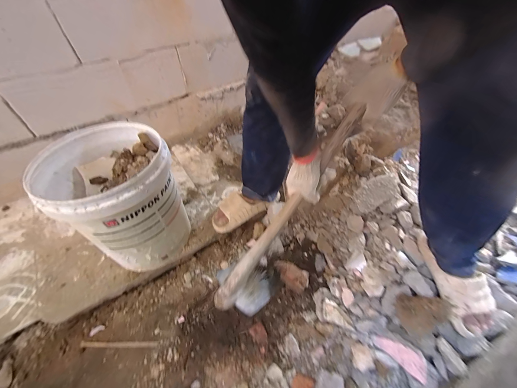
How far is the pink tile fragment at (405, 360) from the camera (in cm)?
63.9
